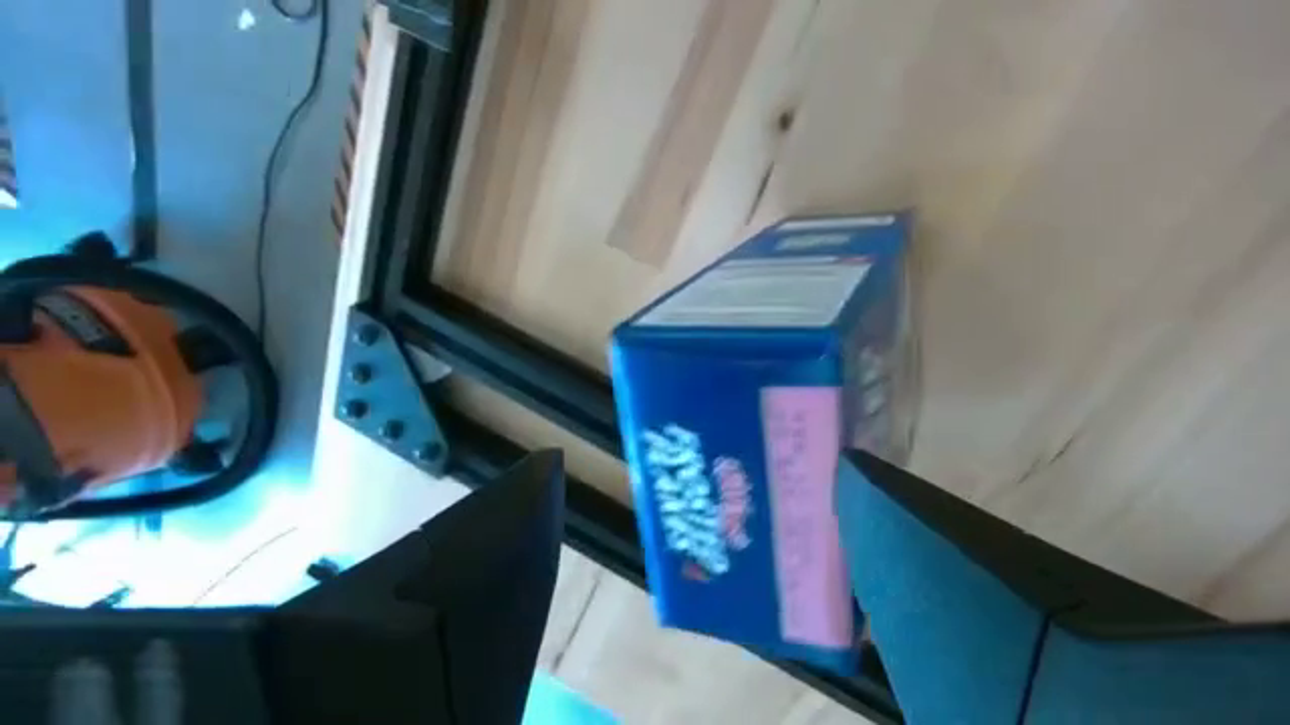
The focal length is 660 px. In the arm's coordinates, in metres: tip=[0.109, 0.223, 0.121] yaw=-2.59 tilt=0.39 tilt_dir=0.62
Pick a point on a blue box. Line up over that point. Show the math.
Blue box: pixel (762, 359)
Spot straight below the gripper: (739, 436)
Offset right in the picture ≈ 0.004 m
Offset up in the picture ≈ 0.016 m
Picture right, in the arm's axes = (cos(yaw), sin(yaw)) = (cos(-2.59), sin(-2.59)) = (-0.852, -0.524)
Picture up, in the arm's axes = (-sin(yaw), cos(yaw)) = (0.524, -0.852)
Move = offset right × picture right + offset up × picture up = 0.004 × (-0.852, -0.524) + 0.016 × (0.524, -0.852) = (0.005, -0.016) m
Goal = tip + move = (0.109, 0.223) + (0.005, -0.016) = (0.114, 0.207) m
Length of the move = √(0.005² + (-0.016)²) = 0.017 m
Lined up before moving (within 0.02 m)? 0.017 < 0.02, so yes
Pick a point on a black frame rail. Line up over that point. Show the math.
Black frame rail: pixel (490, 353)
Spot straight below the gripper: (739, 436)
Offset right in the picture ≈ -0.128 m
Offset up in the picture ≈ -0.032 m, after correcting for the viewing angle (in raw pixels, the point is above the landing spot)
Picture right, in the arm's axes = (cos(yaw), sin(yaw)) = (cos(-2.59), sin(-2.59)) = (-0.852, -0.524)
Picture up, in the arm's axes = (-sin(yaw), cos(yaw)) = (0.524, -0.852)
Move = offset right × picture right + offset up × picture up = -0.128 × (-0.852, -0.524) + (-0.032) × (0.524, -0.852) = (0.092, 0.094) m
Goal = tip + move = (0.109, 0.223) + (0.092, 0.094) = (0.201, 0.317) m
Length of the move = √(0.092² + 0.094²) = 0.132 m
Lined up before moving (within 0.02 m)? 0.132 ≥ 0.02, so no
